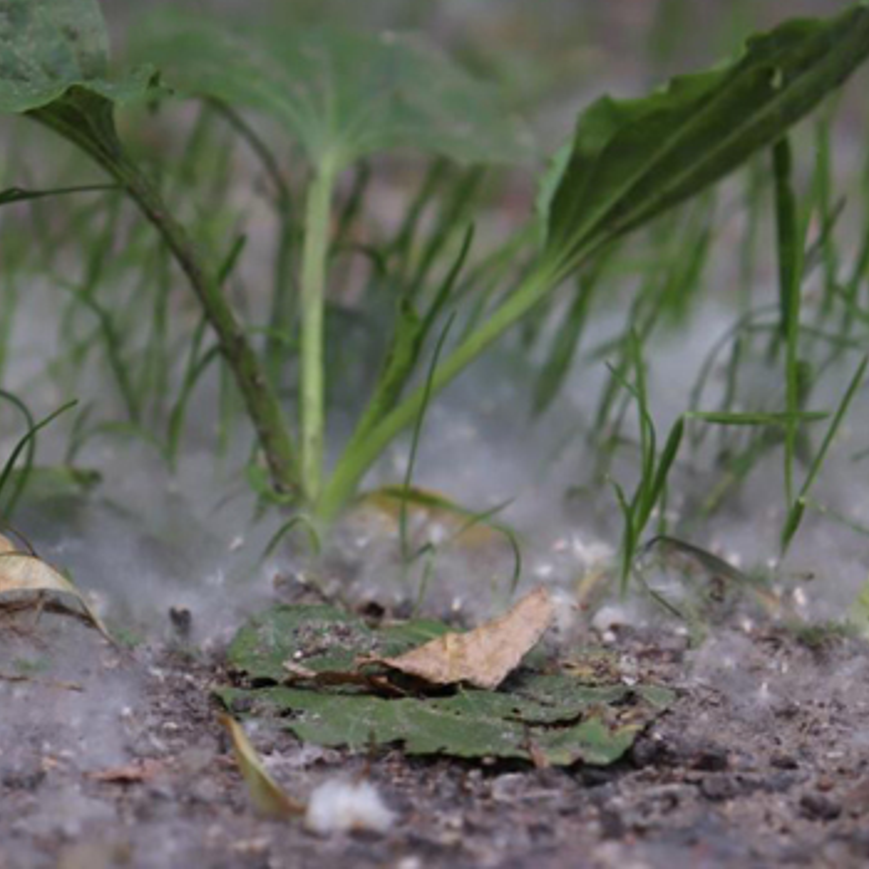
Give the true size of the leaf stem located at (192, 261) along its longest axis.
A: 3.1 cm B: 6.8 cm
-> B
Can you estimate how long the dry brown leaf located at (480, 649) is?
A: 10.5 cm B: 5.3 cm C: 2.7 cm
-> C
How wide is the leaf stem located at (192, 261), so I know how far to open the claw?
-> 0.4 cm
